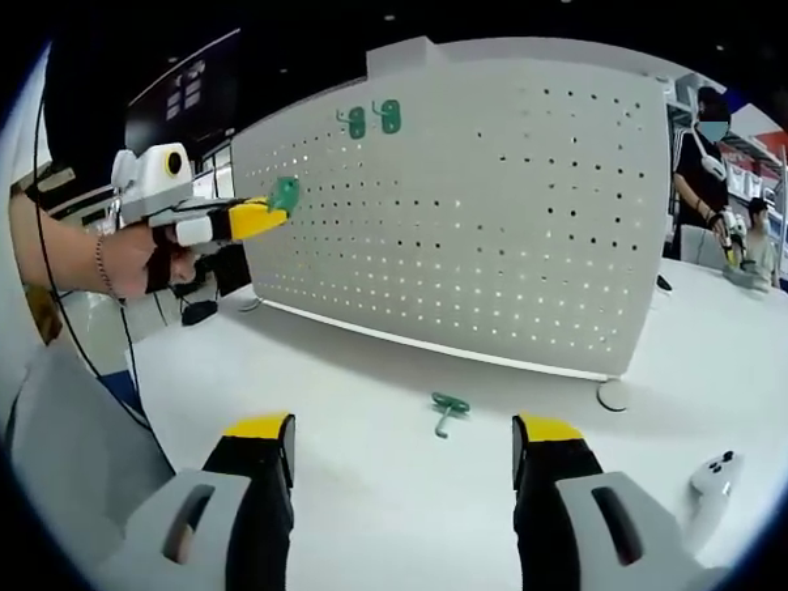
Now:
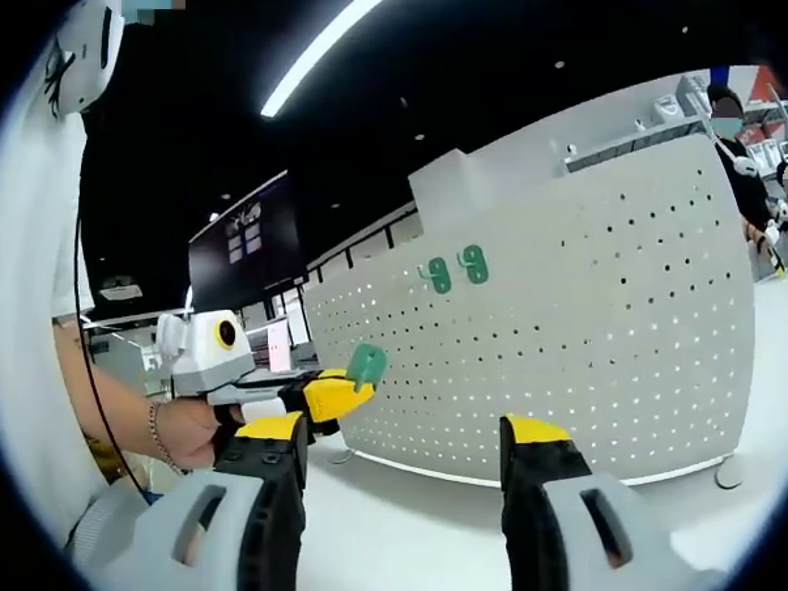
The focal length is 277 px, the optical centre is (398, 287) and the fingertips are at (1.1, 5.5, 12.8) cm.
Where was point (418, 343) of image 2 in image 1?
[329, 184]
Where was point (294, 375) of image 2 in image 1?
[223, 201]
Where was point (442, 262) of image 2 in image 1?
[361, 111]
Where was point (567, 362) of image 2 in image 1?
[479, 243]
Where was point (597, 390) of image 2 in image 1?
[505, 278]
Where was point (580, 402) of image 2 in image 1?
[487, 284]
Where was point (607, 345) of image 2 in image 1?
[519, 239]
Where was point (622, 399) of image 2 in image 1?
[527, 294]
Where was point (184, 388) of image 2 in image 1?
[130, 215]
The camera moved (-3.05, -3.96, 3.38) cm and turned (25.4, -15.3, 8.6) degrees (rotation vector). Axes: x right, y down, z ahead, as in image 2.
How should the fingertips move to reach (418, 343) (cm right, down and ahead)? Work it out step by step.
In image 1: (329, 184)
Lens distortion: too large to triangulate
Depth ≈ 37.6 cm
Right of the camera = (x - centre x) * depth / focal length = (418 - 398) * 37.6 / 277 = 2.7 cm
Down from the camera = (y - centre y) * depth / focal length = (343 - 287) * 37.6 / 277 = 7.6 cm
From the fingertips = (right, down, depth) - fingertips = (2.7, 7.6, 37.6) - (1.1, 5.5, 12.8) = (1.6, 2.1, 24.8) cm
Between the fingers? no
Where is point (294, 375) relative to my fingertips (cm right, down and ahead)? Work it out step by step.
In image 1: (223, 201)
Lens distortion: too large to triangulate
Depth ≈ 21.7 cm
Right of the camera ≈ -8.9 cm
Down from the camera ≈ 7.6 cm
From the fingertips = (right, down, depth) - fingertips = (-8.9, 7.6, 21.7) - (1.1, 5.5, 12.8) = (-10.0, 2.1, 8.9) cm
Between the fingers? no
